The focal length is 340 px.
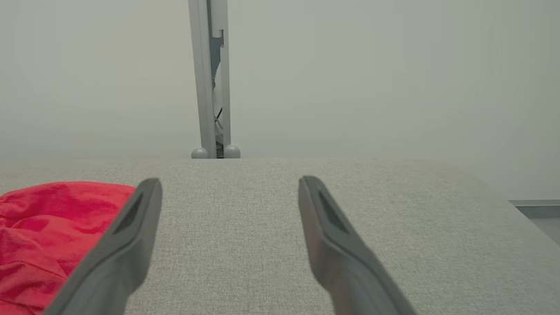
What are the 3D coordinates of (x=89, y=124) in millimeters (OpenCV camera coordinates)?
(-439, -77, 732)

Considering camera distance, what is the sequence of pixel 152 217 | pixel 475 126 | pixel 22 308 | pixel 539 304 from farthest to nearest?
pixel 475 126 > pixel 539 304 > pixel 22 308 > pixel 152 217

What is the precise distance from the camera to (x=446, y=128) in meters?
0.84

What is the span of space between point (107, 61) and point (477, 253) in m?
0.70

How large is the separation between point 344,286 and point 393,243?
296 mm

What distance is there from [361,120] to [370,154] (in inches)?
3.58

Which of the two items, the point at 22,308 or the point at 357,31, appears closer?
the point at 22,308

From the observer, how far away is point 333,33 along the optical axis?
0.71m

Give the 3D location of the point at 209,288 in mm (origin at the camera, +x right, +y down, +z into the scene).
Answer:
(-59, 109, 277)

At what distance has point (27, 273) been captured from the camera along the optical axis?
0.22 metres

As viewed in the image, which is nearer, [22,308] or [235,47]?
[22,308]

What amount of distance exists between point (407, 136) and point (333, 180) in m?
0.45

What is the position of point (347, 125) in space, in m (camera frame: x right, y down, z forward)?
(0.150, -0.073, 0.816)

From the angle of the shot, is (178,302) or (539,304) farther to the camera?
(539,304)

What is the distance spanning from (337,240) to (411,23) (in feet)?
2.43

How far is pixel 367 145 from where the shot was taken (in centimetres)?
84.7

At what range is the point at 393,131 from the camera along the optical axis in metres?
0.84

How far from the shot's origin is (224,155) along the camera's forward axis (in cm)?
82.7

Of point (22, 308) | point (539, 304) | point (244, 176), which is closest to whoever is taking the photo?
point (22, 308)

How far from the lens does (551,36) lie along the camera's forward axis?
763 millimetres

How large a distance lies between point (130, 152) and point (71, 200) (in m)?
0.52

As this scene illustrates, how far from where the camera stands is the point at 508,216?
42.8 centimetres

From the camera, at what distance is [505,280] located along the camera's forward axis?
324 mm
